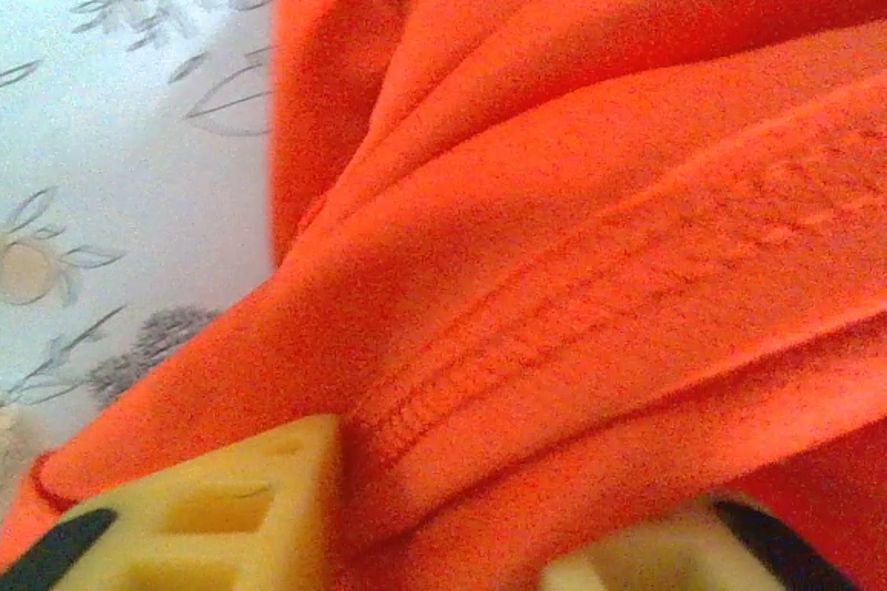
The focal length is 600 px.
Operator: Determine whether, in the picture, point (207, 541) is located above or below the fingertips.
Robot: Below.
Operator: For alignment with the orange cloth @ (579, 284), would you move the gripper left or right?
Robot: Right.
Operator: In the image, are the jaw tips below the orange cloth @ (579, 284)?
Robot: Yes.
